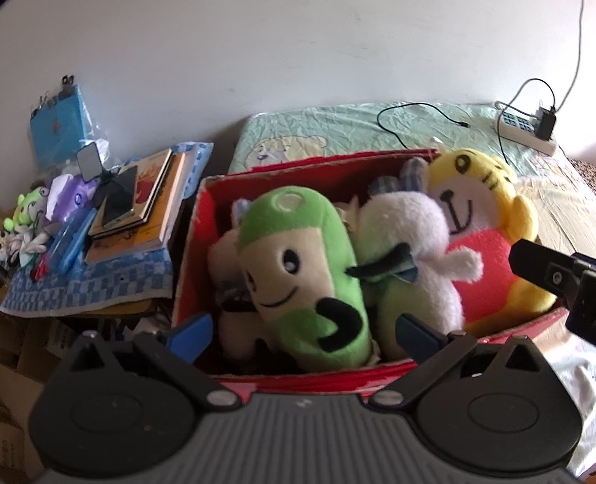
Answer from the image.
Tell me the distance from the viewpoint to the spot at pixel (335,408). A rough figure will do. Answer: 56 millimeters.
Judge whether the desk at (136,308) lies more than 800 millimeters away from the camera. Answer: No.
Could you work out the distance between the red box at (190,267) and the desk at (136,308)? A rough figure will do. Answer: 222 millimeters.
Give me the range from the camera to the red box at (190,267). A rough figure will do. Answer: 205 millimeters.
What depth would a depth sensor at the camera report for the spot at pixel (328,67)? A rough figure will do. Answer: 531 millimeters.
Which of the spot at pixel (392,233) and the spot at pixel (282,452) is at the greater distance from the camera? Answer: The spot at pixel (392,233).
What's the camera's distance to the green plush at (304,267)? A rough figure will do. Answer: 154 millimeters.
